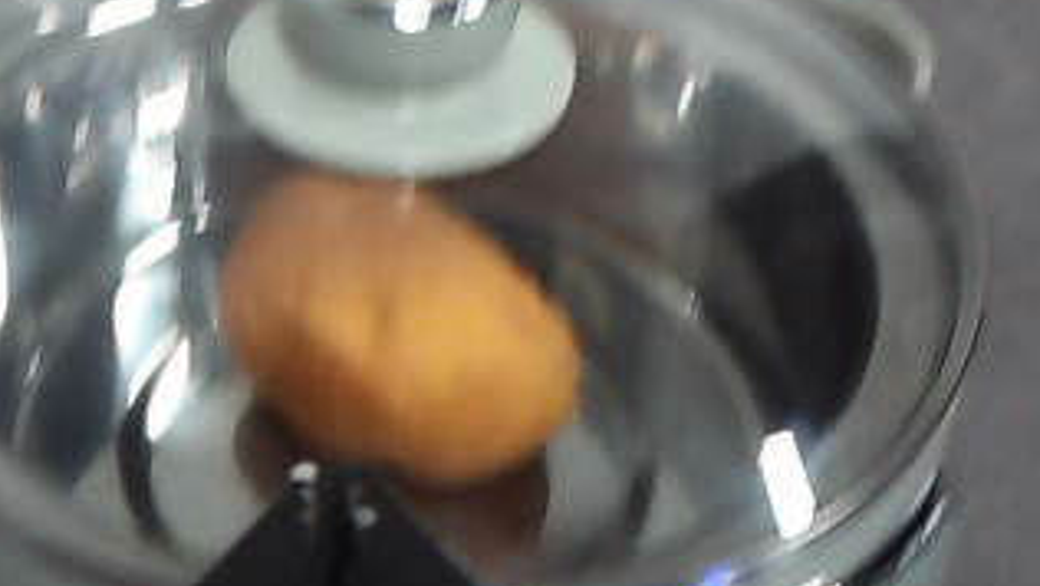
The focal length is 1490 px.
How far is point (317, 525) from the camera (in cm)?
11.7
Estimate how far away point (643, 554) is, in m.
0.26
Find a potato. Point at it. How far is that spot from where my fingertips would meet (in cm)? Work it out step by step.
Where the fingertips would meet: at (334, 518), depth ≈ 13.3 cm
Potato: at (399, 324), depth ≈ 34.0 cm
Forward = object depth - fingertip depth = 34.0 - 13.3 = 20.7 cm
Right of the fingertips ≈ 1.5 cm
Down from the fingertips ≈ -0.2 cm
Total distance = sqrt(forward^2 + right^2 + down^2) = sqrt(20.7^2 + 1.5^2 + (-0.2)^2) = 20.8 cm
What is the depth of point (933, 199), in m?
0.33
